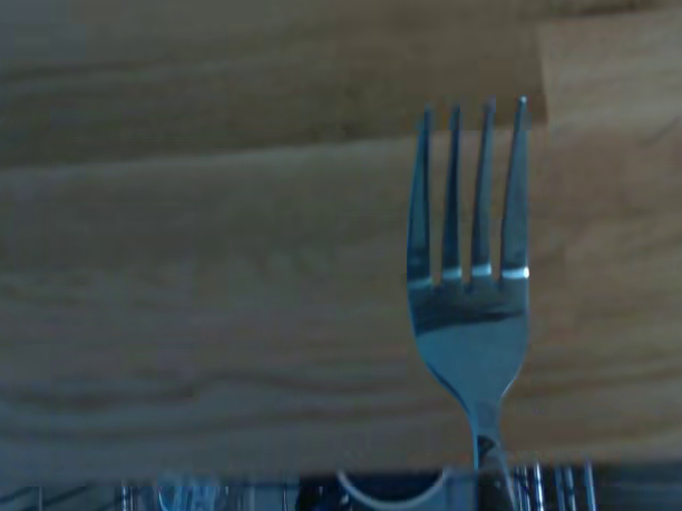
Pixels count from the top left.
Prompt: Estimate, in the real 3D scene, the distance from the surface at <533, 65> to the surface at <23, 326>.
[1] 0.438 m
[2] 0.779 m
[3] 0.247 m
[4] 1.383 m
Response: 3

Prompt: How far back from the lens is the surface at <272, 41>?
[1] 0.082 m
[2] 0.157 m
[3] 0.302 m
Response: 3

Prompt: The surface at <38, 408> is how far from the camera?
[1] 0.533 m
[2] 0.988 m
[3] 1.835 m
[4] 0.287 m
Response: 4

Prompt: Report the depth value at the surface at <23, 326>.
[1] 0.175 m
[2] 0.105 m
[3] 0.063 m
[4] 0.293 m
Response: 4

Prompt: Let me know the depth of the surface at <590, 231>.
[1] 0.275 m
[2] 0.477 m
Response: 1

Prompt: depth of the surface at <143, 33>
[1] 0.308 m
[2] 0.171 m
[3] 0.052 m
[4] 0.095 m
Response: 1

